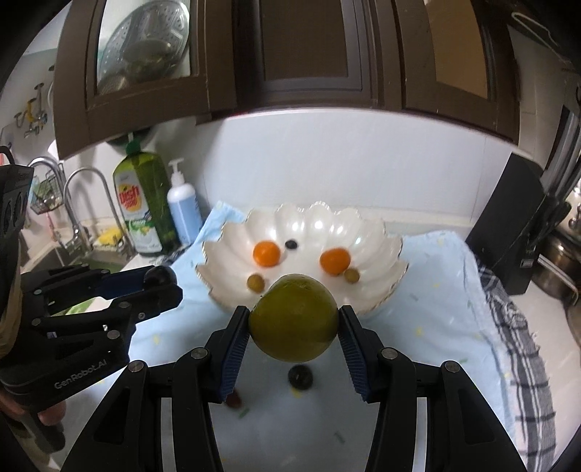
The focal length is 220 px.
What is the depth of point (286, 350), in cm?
9.7
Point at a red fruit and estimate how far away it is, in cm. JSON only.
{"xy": [234, 399], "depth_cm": 17.9}
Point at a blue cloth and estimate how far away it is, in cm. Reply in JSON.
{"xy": [436, 309], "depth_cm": 26.1}
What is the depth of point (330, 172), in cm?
39.2
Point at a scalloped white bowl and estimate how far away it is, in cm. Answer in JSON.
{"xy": [394, 254], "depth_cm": 28.6}
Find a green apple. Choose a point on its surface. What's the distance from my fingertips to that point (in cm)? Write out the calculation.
Where the fingertips would meet: at (295, 311), depth ~ 12.9 cm
Green apple: at (294, 323), depth ~ 9.6 cm
Forward = object depth - fingertip depth = 9.6 - 12.9 = -3.3 cm
Right of the fingertips ~ -0.1 cm
Down from the fingertips ~ -0.4 cm
Distance = sqrt(forward**2 + right**2 + down**2) = sqrt((-3.3)**2 + (-0.1)**2 + (-0.4)**2) = 3.3 cm
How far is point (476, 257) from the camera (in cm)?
32.9
